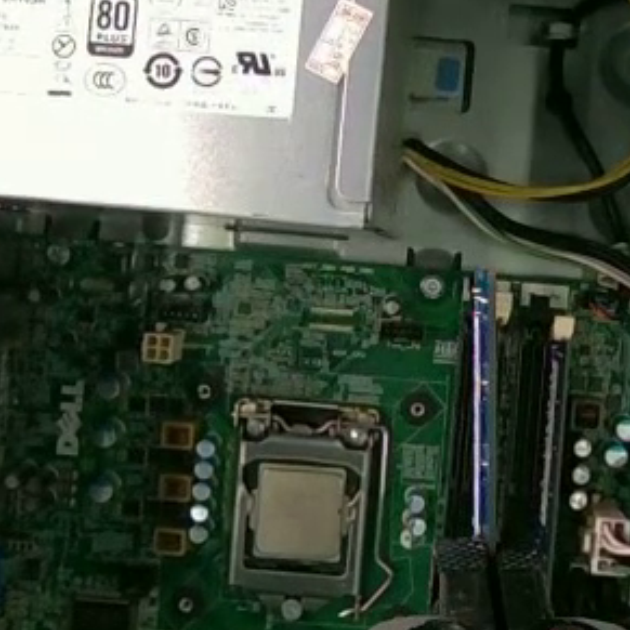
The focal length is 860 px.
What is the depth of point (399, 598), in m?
0.297
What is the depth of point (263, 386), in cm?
30.0
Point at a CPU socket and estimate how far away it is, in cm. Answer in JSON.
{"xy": [304, 490], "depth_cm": 29.4}
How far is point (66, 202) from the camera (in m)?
0.162
